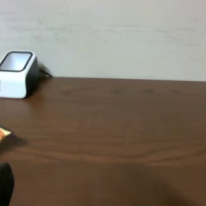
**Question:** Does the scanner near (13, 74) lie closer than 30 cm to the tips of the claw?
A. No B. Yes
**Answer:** A

